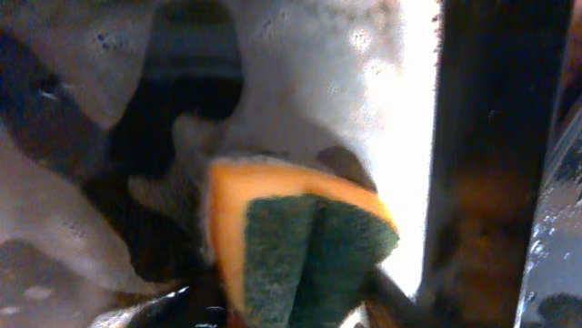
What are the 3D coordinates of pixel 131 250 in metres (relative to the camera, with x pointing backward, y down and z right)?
(-0.086, 0.025, -0.047)

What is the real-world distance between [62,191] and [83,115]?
0.021 meters

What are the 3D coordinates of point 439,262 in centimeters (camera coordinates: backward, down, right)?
(-11.7, 3.9, 5.8)

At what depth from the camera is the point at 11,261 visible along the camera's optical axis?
0.076 metres

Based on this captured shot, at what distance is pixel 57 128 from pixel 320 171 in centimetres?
7.5

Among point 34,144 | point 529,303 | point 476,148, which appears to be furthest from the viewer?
point 529,303

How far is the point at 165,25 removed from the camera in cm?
7.7

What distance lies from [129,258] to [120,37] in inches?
2.40

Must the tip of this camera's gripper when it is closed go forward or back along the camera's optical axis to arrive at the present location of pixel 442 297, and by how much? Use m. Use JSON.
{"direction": "forward", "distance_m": 0.023}

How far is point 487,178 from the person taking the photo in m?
0.095

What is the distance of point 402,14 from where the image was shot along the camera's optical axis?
0.322 feet

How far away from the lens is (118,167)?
0.264 ft

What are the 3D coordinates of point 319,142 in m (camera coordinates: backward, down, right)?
(-0.098, -0.007, 0.009)

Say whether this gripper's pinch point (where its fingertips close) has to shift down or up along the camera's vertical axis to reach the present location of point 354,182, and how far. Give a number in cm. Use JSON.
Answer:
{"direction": "up", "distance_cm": 2.7}

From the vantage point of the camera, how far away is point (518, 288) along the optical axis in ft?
0.298

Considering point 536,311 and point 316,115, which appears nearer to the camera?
point 316,115

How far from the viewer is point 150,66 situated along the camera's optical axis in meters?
0.078

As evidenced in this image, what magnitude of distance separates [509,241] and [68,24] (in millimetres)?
136

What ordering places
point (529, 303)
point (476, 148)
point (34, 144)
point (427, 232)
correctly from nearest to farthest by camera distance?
1. point (34, 144)
2. point (476, 148)
3. point (427, 232)
4. point (529, 303)

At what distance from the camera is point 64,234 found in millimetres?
79

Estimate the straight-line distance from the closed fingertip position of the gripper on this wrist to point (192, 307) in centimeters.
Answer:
4.0

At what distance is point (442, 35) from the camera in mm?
102

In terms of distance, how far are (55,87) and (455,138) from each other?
0.121 metres

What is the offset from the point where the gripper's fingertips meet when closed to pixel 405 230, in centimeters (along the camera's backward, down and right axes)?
(-2.2, -0.8, 4.5)

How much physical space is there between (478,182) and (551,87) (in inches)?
1.36

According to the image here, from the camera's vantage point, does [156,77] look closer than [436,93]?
Yes

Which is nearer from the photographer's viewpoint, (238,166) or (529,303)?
(238,166)
